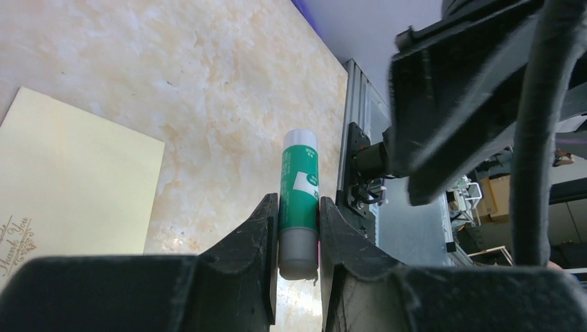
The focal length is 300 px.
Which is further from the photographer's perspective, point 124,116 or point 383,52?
point 383,52

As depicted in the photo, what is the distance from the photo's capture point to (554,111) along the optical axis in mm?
68

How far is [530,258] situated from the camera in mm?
75

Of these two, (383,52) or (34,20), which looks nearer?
(34,20)

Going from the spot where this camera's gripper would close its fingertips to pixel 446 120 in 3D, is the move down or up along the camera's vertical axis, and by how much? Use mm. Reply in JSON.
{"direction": "up", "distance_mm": 42}

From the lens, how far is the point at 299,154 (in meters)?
0.15

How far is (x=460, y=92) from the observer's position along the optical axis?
15.1 cm

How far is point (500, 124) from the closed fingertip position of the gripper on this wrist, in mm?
122

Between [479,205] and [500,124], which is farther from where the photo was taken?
[479,205]

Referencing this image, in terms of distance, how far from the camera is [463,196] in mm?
2970

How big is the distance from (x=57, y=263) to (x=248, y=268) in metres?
0.04

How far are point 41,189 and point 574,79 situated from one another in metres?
0.34

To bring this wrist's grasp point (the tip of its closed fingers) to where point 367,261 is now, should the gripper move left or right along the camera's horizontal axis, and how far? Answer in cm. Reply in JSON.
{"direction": "right", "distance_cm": 1.7}

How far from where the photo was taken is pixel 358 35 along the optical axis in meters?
0.70

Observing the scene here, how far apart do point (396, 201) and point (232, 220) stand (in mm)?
457

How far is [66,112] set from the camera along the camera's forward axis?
23.4 centimetres

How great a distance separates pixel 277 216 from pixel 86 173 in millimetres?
188

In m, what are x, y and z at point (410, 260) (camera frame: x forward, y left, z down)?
(0.640, -0.241, 0.203)

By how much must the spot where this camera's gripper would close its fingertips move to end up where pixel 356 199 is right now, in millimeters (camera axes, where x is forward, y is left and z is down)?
(380, -103, 40)

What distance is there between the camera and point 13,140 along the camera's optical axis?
0.670ft

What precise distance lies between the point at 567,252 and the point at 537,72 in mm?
5012

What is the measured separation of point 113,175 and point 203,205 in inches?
3.39

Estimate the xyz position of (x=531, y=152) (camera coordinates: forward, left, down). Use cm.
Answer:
(7.1, -5.6, -0.3)

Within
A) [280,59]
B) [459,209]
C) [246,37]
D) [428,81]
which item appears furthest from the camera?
[459,209]

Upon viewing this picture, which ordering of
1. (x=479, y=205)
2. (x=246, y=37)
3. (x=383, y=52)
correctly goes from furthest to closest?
(x=479, y=205), (x=383, y=52), (x=246, y=37)

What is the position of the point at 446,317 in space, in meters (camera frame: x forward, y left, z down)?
(0.030, -0.015, 0.015)

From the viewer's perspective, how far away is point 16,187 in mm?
198
